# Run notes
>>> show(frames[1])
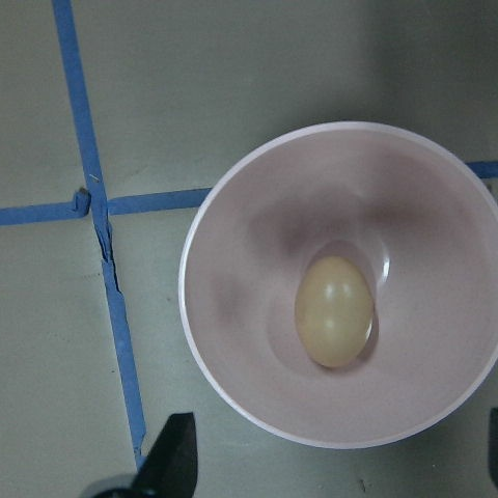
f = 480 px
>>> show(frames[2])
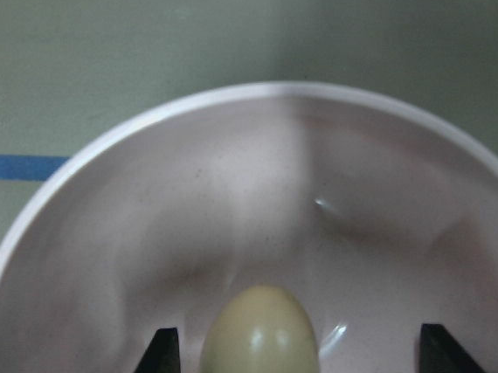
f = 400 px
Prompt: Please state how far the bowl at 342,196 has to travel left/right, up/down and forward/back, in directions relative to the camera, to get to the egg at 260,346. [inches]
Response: 1.2 left; 2.0 down; 0.5 back

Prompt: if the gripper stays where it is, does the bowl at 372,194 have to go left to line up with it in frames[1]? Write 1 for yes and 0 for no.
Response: 1

